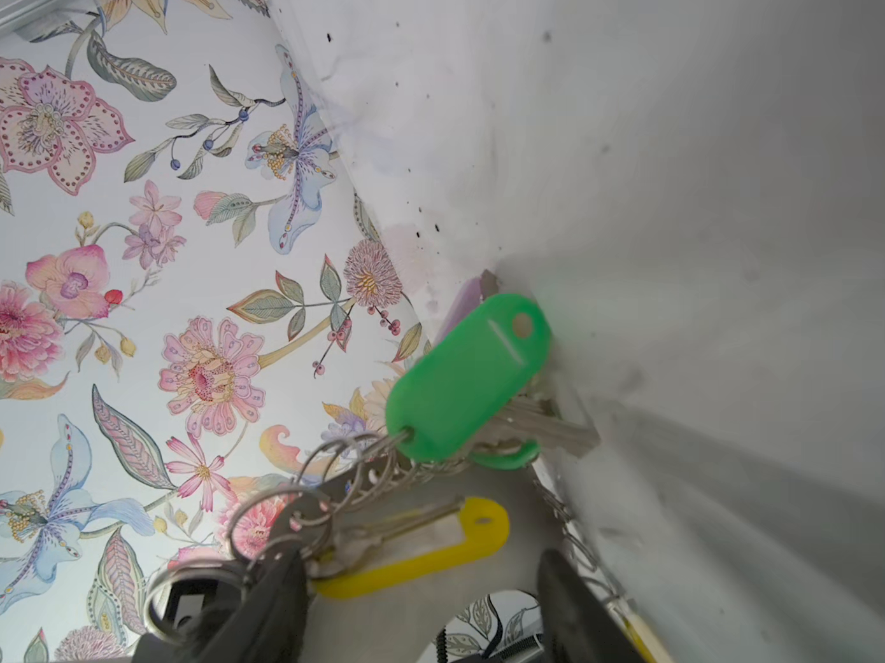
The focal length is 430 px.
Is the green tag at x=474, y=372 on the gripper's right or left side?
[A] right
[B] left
A
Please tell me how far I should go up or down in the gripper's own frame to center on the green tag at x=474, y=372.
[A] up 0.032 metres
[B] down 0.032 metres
A
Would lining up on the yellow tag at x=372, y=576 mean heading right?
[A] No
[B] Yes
A
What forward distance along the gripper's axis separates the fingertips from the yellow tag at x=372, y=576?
0.010 metres
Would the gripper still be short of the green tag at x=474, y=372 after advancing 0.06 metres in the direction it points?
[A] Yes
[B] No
B
